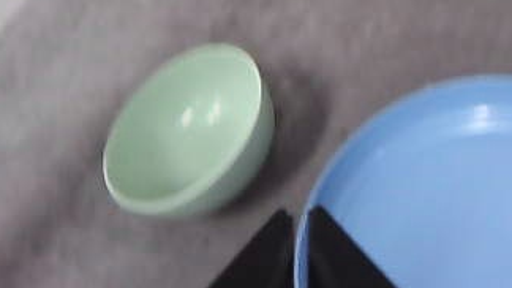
**Tell me how far into the scene the bowl at (190, 128) sits, measured from the camera. A rough figure will do.**
564 millimeters

**For my lab report, what is the width of the bowl at (190, 128)? A rough figure will do.**
133 millimeters

